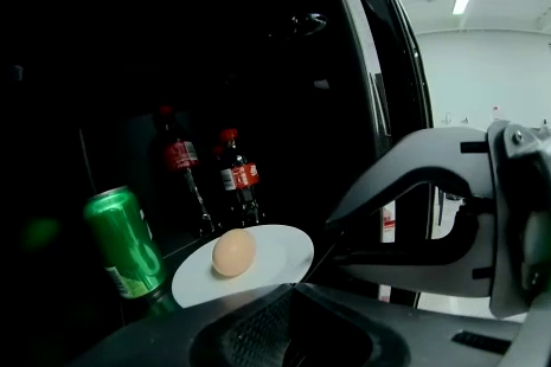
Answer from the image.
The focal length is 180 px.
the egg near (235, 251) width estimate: 1.7 inches
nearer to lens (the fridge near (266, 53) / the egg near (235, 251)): the egg
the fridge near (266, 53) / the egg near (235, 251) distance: 11.6 inches
